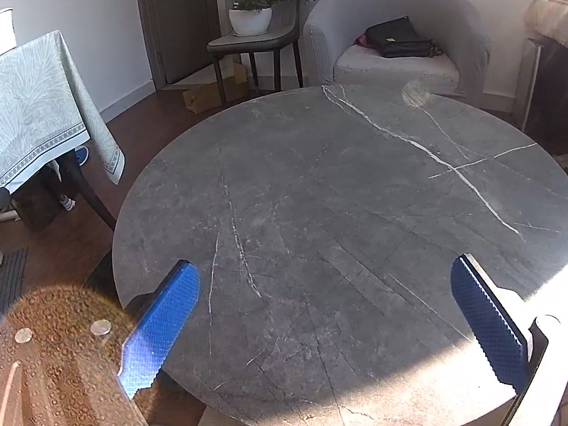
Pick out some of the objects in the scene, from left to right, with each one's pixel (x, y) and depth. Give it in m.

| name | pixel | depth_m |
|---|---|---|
| cardboard box | [206, 97] | 1.785 |
| black bag | [397, 38] | 1.287 |

